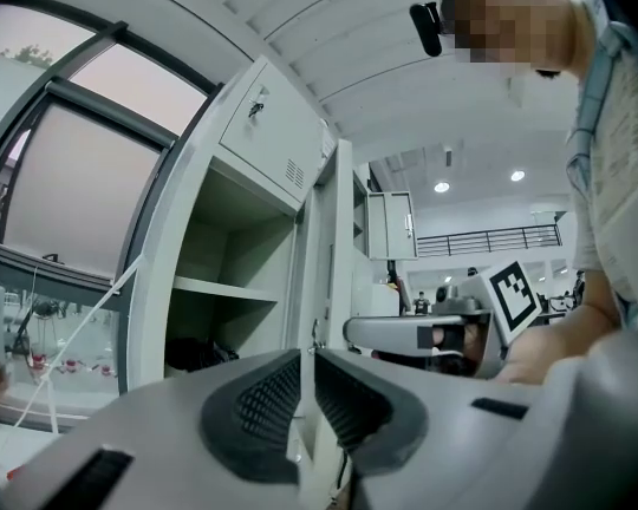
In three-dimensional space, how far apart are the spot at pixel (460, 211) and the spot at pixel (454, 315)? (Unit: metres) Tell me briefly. Roughly 6.08 metres in a straight line.
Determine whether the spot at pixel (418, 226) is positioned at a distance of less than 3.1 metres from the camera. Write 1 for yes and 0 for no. 0
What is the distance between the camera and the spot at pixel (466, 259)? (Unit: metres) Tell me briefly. Roughly 4.29 metres from the viewpoint.
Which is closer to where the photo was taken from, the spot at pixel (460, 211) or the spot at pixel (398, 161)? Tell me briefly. The spot at pixel (398, 161), by the look of it.
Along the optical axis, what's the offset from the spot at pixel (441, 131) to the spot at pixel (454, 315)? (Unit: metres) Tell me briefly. Approximately -1.04 metres.
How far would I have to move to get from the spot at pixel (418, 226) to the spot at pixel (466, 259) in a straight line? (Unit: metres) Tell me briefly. About 1.68 metres apart.
